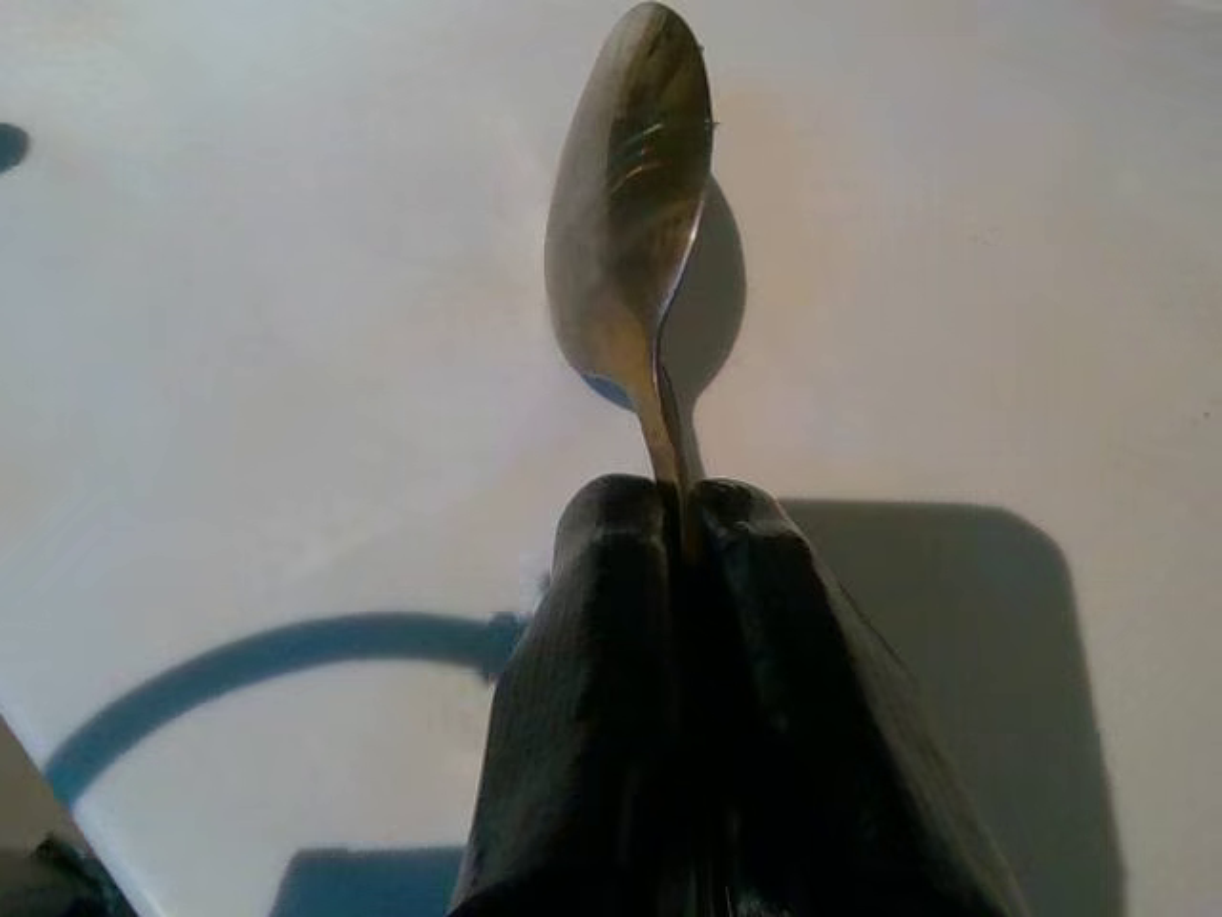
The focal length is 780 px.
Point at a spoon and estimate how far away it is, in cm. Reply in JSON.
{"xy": [638, 148], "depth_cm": 12.0}
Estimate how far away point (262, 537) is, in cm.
10.0
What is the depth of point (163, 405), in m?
0.11
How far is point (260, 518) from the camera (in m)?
0.10
